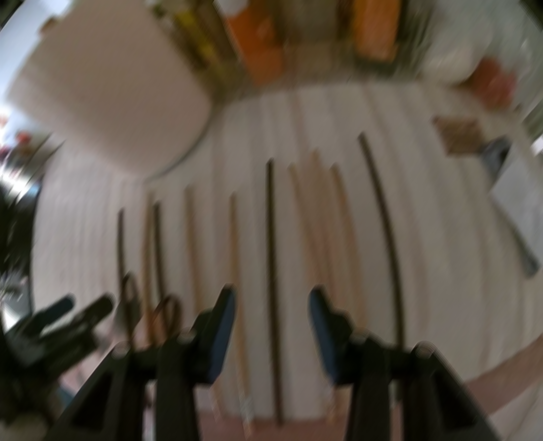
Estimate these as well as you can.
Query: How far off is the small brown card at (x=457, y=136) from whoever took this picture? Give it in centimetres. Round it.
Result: 16 cm
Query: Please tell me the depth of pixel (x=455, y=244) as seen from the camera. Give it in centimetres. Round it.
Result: 15 cm
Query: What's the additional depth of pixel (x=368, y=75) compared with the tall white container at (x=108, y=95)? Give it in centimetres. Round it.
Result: 8 cm
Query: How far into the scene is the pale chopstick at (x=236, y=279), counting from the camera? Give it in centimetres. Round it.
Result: 18 cm
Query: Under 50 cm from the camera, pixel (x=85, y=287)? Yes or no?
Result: yes
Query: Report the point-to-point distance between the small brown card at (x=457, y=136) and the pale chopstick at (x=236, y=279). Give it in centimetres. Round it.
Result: 26 cm
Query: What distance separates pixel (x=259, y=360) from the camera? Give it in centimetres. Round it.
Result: 16 cm
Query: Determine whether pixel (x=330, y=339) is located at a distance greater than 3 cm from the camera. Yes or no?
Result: yes
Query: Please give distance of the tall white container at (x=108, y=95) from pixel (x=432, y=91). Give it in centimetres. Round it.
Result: 31 cm
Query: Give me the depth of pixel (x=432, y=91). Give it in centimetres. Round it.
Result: 18 cm
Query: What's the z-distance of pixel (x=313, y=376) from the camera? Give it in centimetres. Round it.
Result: 15 cm
